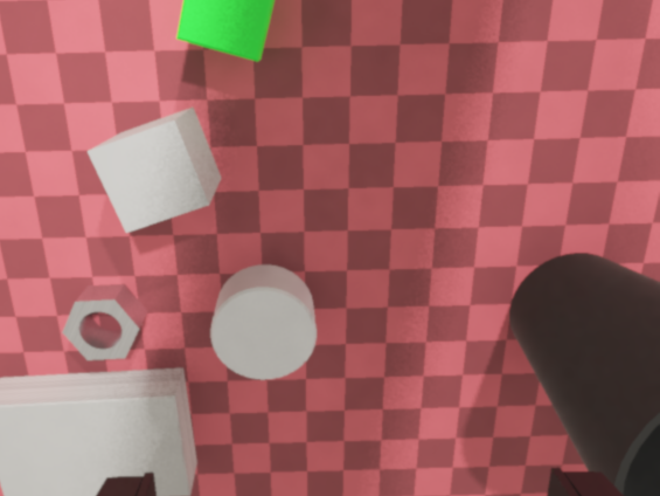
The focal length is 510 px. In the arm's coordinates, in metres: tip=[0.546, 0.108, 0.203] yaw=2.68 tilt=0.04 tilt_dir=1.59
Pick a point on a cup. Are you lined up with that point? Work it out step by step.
Cup: pixel (598, 362)
Going straight down, the gripper lands at: (309, 229)
Offset right in the image ≈ 0.100 m
Offset up in the image ≈ -0.025 m
Image right, in the arm's axes = (cos(yaw), sin(yaw)) = (cos(2.68), sin(2.68)) = (-0.895, 0.445)
Image up, in the arm's axes = (-sin(yaw), cos(yaw)) = (-0.445, -0.895)
Move = offset right × image right + offset up × image up = 0.100 × (-0.895, 0.445) + (-0.025) × (-0.445, -0.895) = (-0.078, 0.067) m
New position = tip + move = (0.546, 0.108) + (-0.078, 0.067) = (0.468, 0.175) m
Distance to move = √((-0.078)² + 0.067²) = 0.103 m
Lined up (within 0.02 m)? 0.103 ≥ 0.02, so no
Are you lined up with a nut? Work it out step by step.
Nut: pixel (98, 336)
Going straight down, the gripper lands at: (309, 229)
Offset right in the image ≈ -0.107 m
Offset up in the image ≈ -0.051 m
Image right, in the arm's axes = (cos(yaw), sin(yaw)) = (cos(2.68), sin(2.68)) = (-0.895, 0.445)
Image up, in the arm's axes = (-sin(yaw), cos(yaw)) = (-0.445, -0.895)
Move = offset right × image right + offset up × image up = -0.107 × (-0.895, 0.445) + (-0.051) × (-0.445, -0.895) = (0.118, -0.002) m
New position = tip + move = (0.546, 0.108) + (0.118, -0.002) = (0.664, 0.106) m
Distance to move = √(0.118² + (-0.002)²) = 0.118 m
Lined up (within 0.02 m)? 0.118 ≥ 0.02, so no
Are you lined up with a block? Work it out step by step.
Block: pixel (157, 170)
Going straight down, the gripper lands at: (309, 229)
Offset right in the image ≈ -0.059 m
Offset up in the image ≈ 0.041 m
Image right, in the arm's axes = (cos(yaw), sin(yaw)) = (cos(2.68), sin(2.68)) = (-0.895, 0.445)
Image up, in the arm's axes = (-sin(yaw), cos(yaw)) = (-0.445, -0.895)
Move = offset right × image right + offset up × image up = -0.059 × (-0.895, 0.445) + 0.041 × (-0.445, -0.895) = (0.035, -0.063) m
New position = tip + move = (0.546, 0.108) + (0.035, -0.063) = (0.581, 0.045) m
Distance to move = √(0.035² + (-0.063)²) = 0.072 m
Lined up (within 0.02 m)? 0.072 ≥ 0.02, so no
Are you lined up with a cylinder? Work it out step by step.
Cylinder: pixel (264, 323)
Going straight down, the gripper lands at: (309, 229)
Offset right in the image ≈ -0.022 m
Offset up in the image ≈ -0.035 m
Image right, in the arm's axes = (cos(yaw), sin(yaw)) = (cos(2.68), sin(2.68)) = (-0.895, 0.445)
Image up, in the arm's axes = (-sin(yaw), cos(yaw)) = (-0.445, -0.895)
Move = offset right × image right + offset up × image up = -0.022 × (-0.895, 0.445) + (-0.035) × (-0.445, -0.895) = (0.035, 0.022) m
New position = tip + move = (0.546, 0.108) + (0.035, 0.022) = (0.581, 0.130) m
Distance to move = √(0.035² + 0.022²) = 0.041 m
Lined up (within 0.02 m)? 0.041 ≥ 0.02, so no
